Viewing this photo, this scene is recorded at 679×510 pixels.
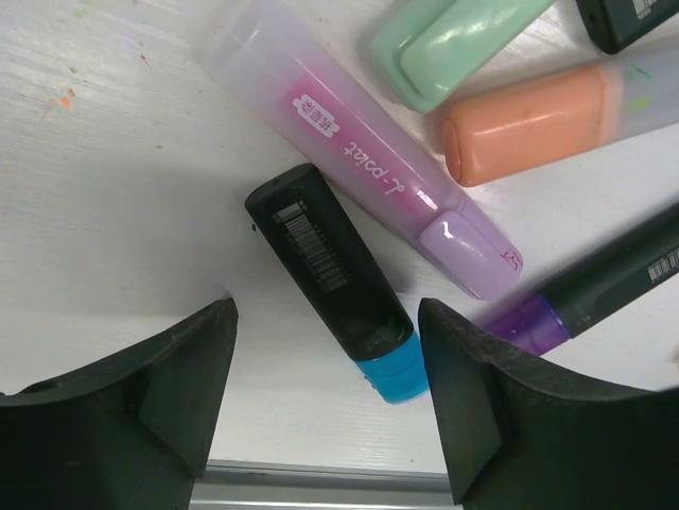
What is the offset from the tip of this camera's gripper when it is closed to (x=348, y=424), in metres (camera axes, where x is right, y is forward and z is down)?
(0.009, 0.051, 0.063)

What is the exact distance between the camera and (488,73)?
0.113 metres

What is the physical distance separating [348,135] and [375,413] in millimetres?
141

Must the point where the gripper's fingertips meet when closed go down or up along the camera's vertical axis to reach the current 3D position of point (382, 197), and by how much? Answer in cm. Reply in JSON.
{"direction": "up", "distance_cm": 3.4}

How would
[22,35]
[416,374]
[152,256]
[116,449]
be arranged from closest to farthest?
1. [116,449]
2. [22,35]
3. [152,256]
4. [416,374]

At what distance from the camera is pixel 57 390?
2.75 inches

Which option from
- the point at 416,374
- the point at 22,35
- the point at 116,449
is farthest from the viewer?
the point at 416,374

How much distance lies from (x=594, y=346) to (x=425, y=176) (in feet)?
0.444

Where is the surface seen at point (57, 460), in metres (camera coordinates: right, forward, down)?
(-0.042, 0.060, 0.029)

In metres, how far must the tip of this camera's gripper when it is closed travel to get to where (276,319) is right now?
0.021

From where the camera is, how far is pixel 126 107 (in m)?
0.107

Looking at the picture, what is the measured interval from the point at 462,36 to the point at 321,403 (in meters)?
0.154

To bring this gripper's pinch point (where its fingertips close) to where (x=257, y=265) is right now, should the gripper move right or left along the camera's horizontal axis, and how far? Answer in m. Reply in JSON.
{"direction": "left", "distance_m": 0.023}

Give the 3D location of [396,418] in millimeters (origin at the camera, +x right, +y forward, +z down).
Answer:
(26, 203, 77)

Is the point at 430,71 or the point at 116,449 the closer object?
the point at 116,449

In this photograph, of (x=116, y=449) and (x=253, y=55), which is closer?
(x=116, y=449)

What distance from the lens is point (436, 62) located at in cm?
9.5

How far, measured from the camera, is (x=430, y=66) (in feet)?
0.315

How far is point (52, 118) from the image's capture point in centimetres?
10.6

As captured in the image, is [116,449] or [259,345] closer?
[116,449]

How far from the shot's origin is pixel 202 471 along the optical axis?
0.119 m

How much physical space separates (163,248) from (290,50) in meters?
0.073

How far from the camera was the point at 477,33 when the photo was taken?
0.093 m

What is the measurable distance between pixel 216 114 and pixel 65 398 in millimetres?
77

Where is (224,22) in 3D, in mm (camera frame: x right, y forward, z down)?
(-28, 99, -57)

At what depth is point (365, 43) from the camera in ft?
0.346

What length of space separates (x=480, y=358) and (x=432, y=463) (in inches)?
6.84
